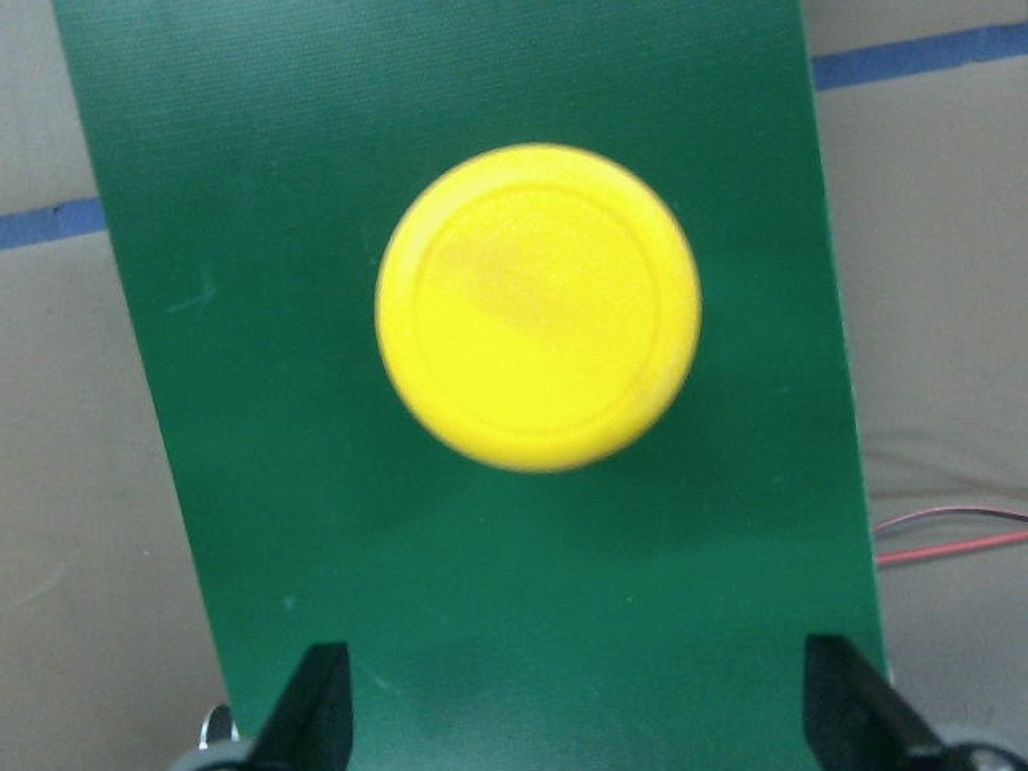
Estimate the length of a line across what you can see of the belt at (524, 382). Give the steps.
True size ≈ 14.9 cm
Endpoints: (149, 386), (848, 379)
Size in the image = √((848 - 149)² + (386 - 379)²) = 699 px
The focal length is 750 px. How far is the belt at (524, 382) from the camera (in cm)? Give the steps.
Distance = focal length · true size / size in the image = 750 · 14.9 / 699 = 16.0 cm
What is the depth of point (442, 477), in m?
0.164
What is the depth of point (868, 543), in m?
0.164
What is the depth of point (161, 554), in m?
0.244
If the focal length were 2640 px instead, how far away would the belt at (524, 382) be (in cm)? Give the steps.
Distance = focal length · true size / size in the image = 2640 · 14.9 / 699 = 56.3 cm
